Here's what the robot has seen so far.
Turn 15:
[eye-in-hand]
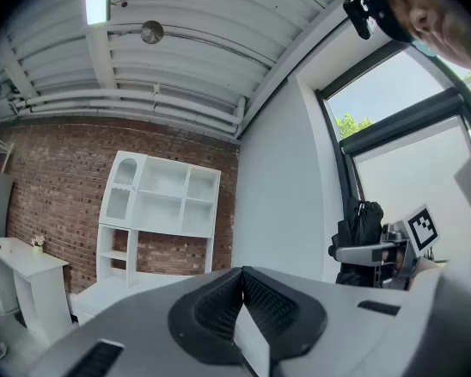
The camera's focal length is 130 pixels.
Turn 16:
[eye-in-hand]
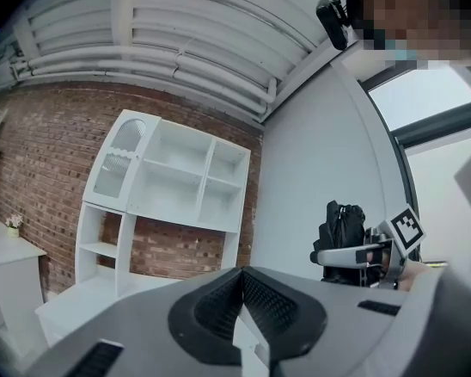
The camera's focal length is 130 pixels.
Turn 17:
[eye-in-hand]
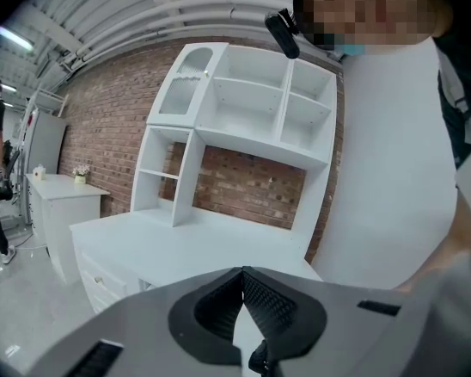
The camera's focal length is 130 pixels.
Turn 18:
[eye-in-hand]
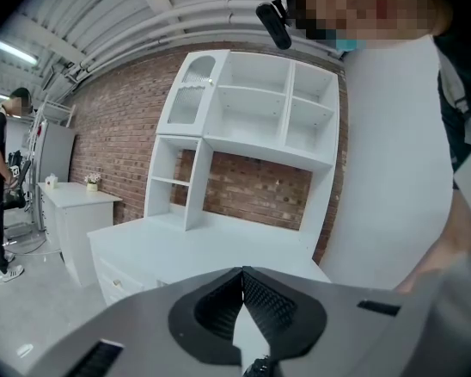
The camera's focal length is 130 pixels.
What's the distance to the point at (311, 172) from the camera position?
34.7 inches
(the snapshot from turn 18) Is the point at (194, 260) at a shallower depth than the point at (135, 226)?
yes
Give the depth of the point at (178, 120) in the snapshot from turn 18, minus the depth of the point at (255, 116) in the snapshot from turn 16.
-28.3 inches
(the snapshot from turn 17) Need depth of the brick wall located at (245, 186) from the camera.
35.5 inches
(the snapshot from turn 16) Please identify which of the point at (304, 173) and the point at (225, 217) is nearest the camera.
the point at (304, 173)
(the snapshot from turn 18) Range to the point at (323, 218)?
22.7 inches
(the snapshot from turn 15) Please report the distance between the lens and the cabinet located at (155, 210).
46.0 inches
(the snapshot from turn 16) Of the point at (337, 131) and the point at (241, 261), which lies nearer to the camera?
the point at (337, 131)
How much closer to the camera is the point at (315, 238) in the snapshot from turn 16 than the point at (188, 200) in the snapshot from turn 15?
20.2 inches
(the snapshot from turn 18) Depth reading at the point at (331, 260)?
29.2 inches
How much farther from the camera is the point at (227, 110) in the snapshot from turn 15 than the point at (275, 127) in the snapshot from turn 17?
40.9 inches
